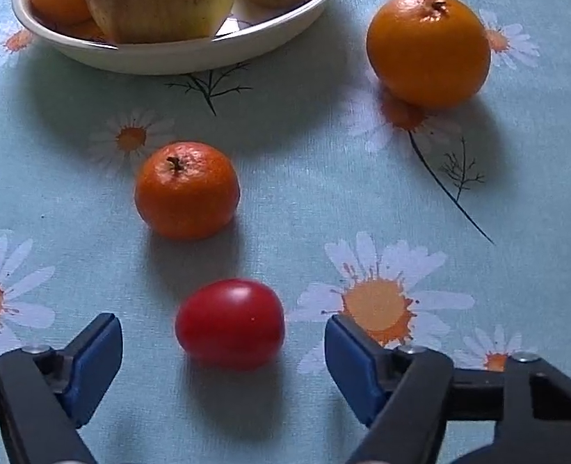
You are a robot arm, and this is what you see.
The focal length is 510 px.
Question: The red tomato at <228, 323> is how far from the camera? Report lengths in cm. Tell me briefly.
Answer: 15.7 centimeters.

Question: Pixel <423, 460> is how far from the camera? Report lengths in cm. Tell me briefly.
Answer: 6.5 centimeters.

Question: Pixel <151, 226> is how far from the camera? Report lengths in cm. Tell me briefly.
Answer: 18.9 centimeters.

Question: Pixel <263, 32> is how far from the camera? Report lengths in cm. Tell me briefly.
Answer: 22.0 centimeters.

